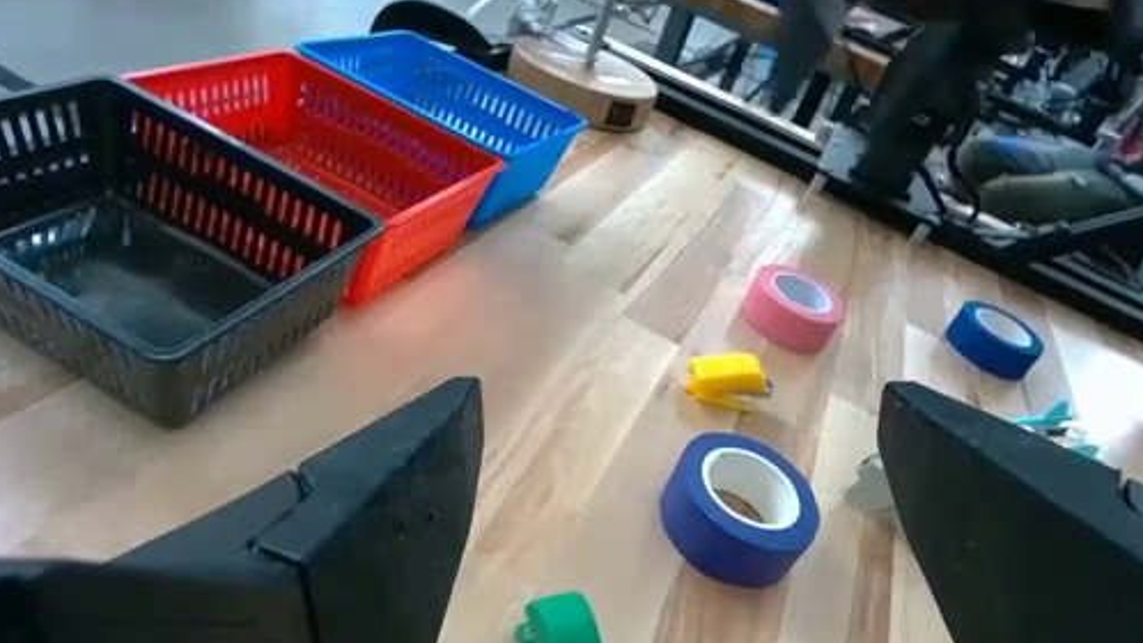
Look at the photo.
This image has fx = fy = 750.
With the gripper opened to 0.03 meters, will the blue tape roll at pixel column 737, row 547 fit between the fingers? True or false?
Answer:
false
Tell me the width of the pink tape roll at pixel column 792, row 306 in the real world. A rough figure will do.
Answer:
about 0.06 meters
Which of the pink tape roll at pixel column 792, row 306 and the basket at pixel column 136, row 244 is at the front, depth-wise?
Answer:
the basket
